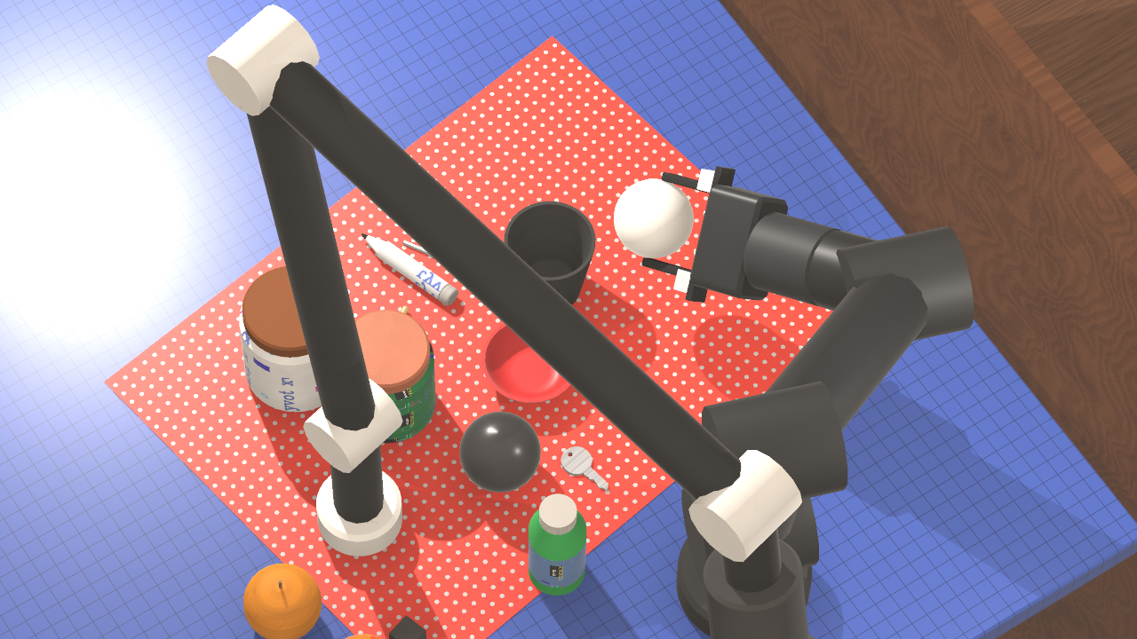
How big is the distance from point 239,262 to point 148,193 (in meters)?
0.105

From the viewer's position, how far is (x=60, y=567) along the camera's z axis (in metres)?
3.296

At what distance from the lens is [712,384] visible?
338.5cm

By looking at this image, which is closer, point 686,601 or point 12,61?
point 686,601

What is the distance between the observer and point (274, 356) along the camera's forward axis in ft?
10.791

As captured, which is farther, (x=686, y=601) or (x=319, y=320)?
(x=686, y=601)

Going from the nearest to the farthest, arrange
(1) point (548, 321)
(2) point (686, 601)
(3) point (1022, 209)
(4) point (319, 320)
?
1. (1) point (548, 321)
2. (4) point (319, 320)
3. (2) point (686, 601)
4. (3) point (1022, 209)

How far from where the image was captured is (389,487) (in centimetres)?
329.5

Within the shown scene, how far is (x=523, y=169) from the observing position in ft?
11.434

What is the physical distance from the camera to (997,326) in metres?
3.687

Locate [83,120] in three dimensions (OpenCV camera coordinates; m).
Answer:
(-0.420, -0.173, 3.505)

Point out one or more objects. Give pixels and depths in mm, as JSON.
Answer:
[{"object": "cup", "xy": [553, 244], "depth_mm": 3421}]

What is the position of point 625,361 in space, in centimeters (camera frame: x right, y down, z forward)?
(3.9, 2.9, 276.9)

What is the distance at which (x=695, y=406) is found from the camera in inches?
132.84

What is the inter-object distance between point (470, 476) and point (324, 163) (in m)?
0.346

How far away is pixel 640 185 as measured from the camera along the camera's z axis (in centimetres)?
332.5

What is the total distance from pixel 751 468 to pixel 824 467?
0.755 ft

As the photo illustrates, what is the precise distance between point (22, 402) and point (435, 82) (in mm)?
464
